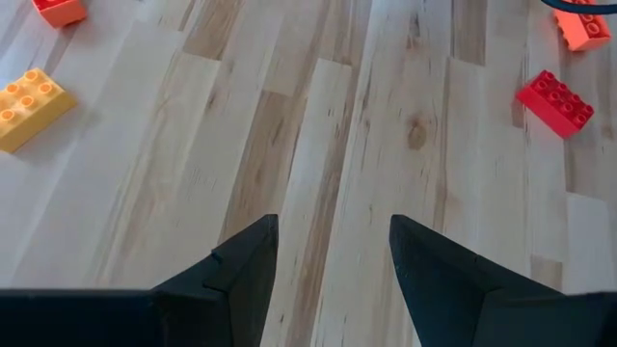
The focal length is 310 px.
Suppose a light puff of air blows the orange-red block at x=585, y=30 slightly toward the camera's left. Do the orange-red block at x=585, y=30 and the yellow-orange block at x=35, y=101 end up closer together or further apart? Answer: Closer together.
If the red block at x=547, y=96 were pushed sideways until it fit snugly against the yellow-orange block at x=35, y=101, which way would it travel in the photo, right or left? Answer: Left.
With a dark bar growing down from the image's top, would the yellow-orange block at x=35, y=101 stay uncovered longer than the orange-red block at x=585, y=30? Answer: Yes.
